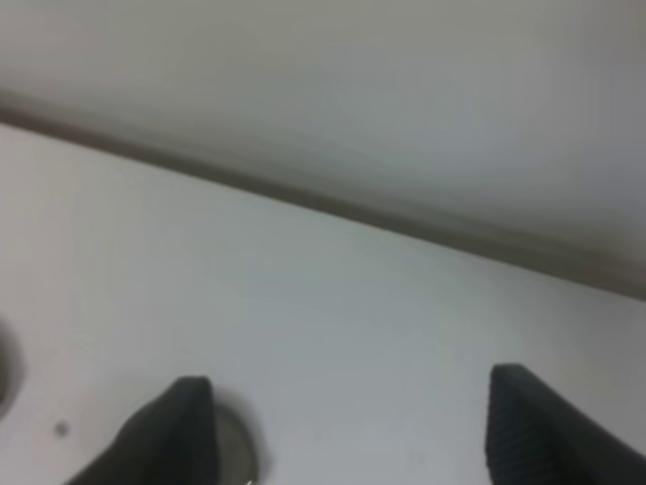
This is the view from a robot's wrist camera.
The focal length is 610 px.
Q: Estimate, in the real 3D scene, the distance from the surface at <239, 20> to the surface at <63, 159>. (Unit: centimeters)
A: Just about 19.5 cm.
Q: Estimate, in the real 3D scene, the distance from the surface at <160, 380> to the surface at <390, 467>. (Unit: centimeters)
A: Just about 15.8 cm.
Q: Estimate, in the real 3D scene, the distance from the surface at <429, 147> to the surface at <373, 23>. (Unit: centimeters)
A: Just about 11.0 cm.
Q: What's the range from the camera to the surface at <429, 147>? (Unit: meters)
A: Its depth is about 0.392 m.
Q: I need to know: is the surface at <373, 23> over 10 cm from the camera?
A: Yes.
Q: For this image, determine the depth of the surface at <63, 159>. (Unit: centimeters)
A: Roughly 44.6 cm.
